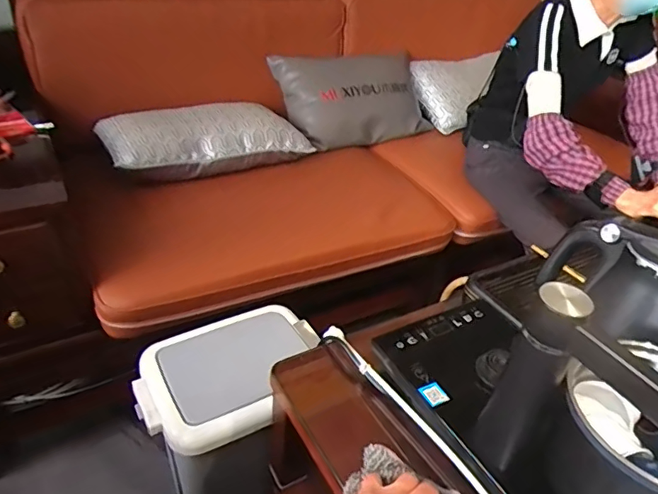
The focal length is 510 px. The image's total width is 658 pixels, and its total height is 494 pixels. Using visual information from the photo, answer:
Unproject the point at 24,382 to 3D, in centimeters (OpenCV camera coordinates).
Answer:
(-55.6, 24.8, 93.5)

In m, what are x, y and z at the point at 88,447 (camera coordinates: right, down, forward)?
(-0.505, 0.422, 1.076)

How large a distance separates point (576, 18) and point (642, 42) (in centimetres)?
22.1

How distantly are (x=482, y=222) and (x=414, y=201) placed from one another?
202mm

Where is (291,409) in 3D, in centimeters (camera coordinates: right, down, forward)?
(-5.0, 22.0, 69.4)

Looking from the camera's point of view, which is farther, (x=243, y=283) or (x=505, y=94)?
(x=505, y=94)

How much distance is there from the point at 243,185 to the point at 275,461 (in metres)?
0.660

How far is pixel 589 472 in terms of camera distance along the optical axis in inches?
19.56

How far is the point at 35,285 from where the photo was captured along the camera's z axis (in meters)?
0.842

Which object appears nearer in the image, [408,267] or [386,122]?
[408,267]

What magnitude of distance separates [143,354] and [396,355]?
42.5 cm

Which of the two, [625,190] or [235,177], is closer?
[625,190]

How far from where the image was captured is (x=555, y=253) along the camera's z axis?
68.8cm

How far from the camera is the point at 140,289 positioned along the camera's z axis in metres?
0.964

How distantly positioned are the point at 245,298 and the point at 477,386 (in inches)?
21.54

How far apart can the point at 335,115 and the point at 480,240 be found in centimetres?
53.2

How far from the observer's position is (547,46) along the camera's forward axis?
1130mm

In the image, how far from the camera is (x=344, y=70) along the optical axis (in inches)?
59.09

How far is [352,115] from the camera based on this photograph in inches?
57.96

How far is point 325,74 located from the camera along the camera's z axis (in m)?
1.451

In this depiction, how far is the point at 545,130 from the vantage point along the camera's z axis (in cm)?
110.5

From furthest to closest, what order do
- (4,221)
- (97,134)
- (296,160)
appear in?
(296,160) → (97,134) → (4,221)

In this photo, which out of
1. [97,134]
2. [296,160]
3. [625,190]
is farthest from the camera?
[296,160]
